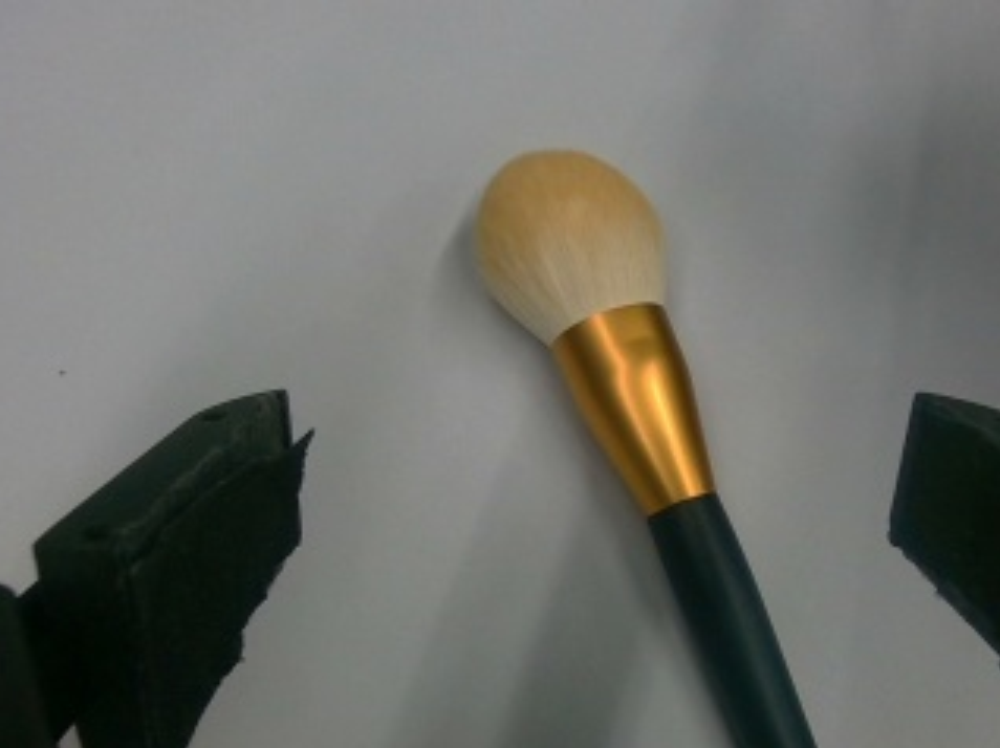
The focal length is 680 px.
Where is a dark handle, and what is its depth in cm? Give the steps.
Pixel: (699, 545)
Endpoints: (695, 647), (768, 619)
Size in the image = √((768 − 695)² + (647 − 619)²) = 78 px
Real size ≈ 1.5 cm
Distance = focal length × real size / size in the image = 680 × 1.5 / 78 = 13.1 cm
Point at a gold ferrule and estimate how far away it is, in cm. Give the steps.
Pixel: (621, 356)
Endpoints: (601, 312), (677, 502)
Size in the image = √((677 − 601)² + (502 − 312)²) = 205 px
Real size ≈ 4.4 cm
Distance = focal length × real size / size in the image = 680 × 4.4 / 205 = 14.6 cm
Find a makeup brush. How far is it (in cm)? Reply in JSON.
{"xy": [570, 234], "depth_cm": 15.2}
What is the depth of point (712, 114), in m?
0.217
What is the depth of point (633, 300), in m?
0.155
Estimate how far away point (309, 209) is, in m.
0.191
